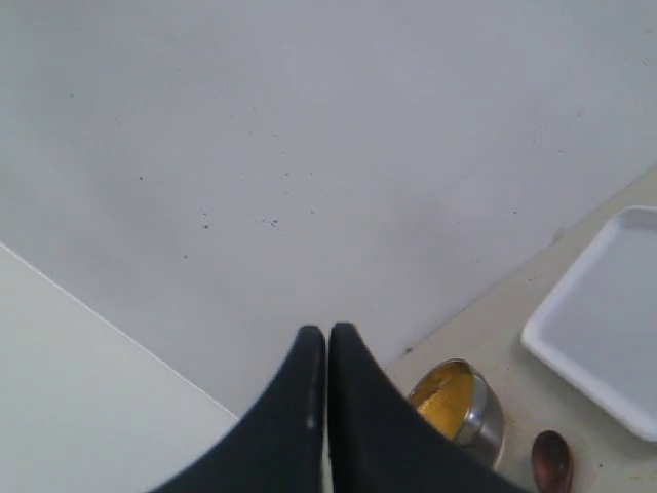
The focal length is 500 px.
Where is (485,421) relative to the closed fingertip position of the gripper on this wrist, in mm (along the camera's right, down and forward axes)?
(144, 146, 343)

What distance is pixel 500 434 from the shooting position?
1.556 ft

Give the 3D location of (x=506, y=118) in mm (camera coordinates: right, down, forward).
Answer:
(215, -128, 609)

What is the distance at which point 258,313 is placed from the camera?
893mm

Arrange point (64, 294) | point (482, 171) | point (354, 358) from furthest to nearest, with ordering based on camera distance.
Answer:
point (64, 294), point (482, 171), point (354, 358)

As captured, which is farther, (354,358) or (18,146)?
(18,146)

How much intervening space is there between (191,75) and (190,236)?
0.890ft

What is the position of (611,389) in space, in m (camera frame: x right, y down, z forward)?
(0.237, 0.137, 0.426)

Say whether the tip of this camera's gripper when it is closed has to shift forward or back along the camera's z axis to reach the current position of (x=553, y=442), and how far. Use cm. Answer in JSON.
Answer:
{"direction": "forward", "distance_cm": 30.9}

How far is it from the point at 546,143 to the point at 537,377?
27.5 centimetres

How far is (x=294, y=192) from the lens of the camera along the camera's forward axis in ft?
2.423

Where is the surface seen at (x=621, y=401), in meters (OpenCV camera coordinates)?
(0.235, 0.140, 0.407)

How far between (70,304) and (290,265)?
1.274ft

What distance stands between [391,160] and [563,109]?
211 mm

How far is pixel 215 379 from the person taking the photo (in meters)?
1.025

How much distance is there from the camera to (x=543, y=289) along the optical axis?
2.064ft

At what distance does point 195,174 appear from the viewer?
0.756 meters

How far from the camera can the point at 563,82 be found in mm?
572

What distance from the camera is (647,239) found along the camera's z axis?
519mm

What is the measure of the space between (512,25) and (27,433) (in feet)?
2.717

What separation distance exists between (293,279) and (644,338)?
51.5 cm

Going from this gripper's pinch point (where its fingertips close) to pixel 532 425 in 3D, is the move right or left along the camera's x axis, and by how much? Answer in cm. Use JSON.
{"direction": "right", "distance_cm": 19.5}

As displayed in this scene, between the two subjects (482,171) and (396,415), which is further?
(482,171)

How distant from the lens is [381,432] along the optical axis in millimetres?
74

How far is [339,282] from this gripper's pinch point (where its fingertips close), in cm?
69.7

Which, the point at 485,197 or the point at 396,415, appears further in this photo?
the point at 485,197

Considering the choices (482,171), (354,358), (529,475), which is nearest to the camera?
(354,358)
